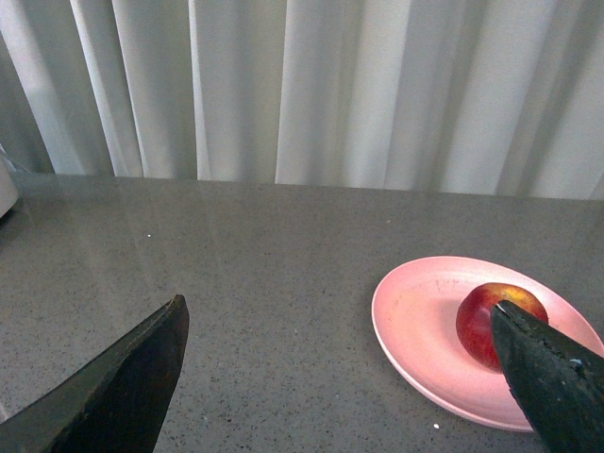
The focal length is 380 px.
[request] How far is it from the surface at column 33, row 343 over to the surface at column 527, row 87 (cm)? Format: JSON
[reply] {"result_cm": 76.3}
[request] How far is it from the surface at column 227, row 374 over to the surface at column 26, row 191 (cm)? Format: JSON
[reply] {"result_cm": 61.6}
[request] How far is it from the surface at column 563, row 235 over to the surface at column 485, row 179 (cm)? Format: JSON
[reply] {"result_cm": 16.5}
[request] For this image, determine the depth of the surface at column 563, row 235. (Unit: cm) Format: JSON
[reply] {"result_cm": 58.7}
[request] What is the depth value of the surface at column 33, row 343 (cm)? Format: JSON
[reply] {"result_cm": 39.9}
